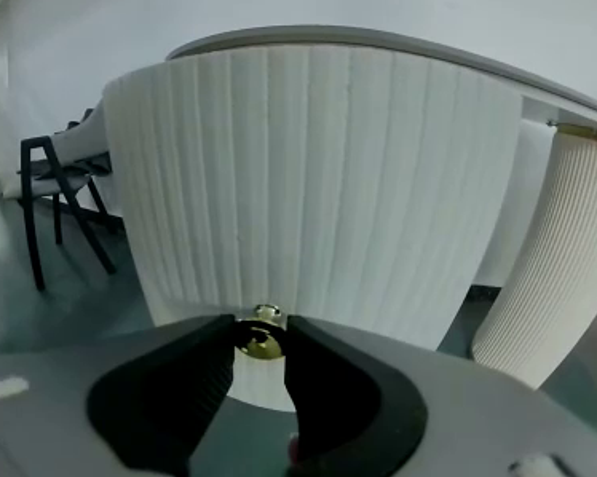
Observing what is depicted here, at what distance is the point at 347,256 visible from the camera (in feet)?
0.351

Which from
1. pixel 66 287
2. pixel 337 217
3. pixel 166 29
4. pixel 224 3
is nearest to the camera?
pixel 337 217

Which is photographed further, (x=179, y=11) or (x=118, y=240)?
(x=118, y=240)

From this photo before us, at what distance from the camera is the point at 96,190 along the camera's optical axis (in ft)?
3.292

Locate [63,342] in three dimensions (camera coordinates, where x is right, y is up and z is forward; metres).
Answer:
(-0.810, -0.415, 0.601)

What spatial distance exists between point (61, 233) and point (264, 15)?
153.9 cm

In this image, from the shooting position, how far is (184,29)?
24.54 inches

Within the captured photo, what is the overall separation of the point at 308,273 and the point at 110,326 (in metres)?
0.935

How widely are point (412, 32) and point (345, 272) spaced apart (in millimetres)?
826

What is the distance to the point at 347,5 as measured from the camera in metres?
0.531

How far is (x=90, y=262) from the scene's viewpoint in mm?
906

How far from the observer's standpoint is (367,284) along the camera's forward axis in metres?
0.113

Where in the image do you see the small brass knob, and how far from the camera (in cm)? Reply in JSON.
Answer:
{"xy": [260, 337], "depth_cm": 10.4}

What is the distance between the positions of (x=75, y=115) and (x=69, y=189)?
27.45 inches

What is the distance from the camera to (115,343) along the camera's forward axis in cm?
6.3

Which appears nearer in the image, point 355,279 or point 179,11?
point 355,279

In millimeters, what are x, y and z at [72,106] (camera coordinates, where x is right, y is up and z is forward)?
(-1266, 712, 859)

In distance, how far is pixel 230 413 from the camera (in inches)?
24.94
